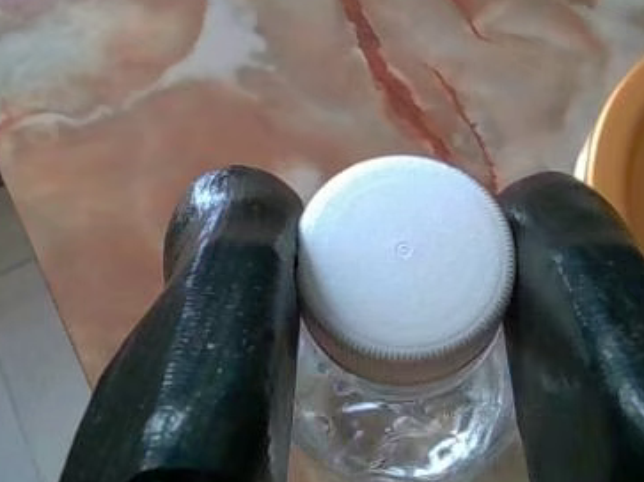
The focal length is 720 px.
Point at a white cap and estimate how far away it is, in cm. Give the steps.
Pixel: (407, 250)
Opposite edges: (406, 156), (406, 383)
Apparent span = 383 - 156 = 227 px
Real span: about 3.0 cm
Distance = focal length * real span / apparent span = 720 * 3.0 / 227 = 9.5 cm
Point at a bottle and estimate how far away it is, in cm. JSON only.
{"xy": [403, 388], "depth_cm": 9.1}
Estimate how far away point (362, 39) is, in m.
0.263
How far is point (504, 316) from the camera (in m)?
0.093
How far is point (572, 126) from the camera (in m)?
0.248
